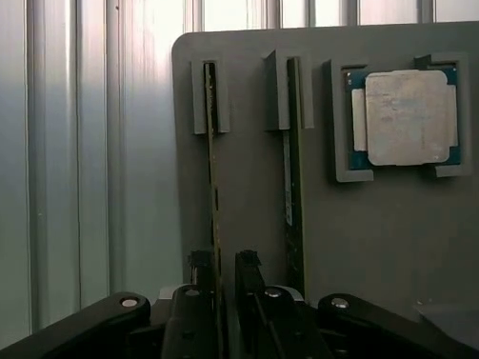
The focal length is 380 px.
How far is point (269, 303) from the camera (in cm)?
9.6
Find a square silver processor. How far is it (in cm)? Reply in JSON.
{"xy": [410, 120], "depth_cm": 17.0}
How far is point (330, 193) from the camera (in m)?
0.183
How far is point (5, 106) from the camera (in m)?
0.187
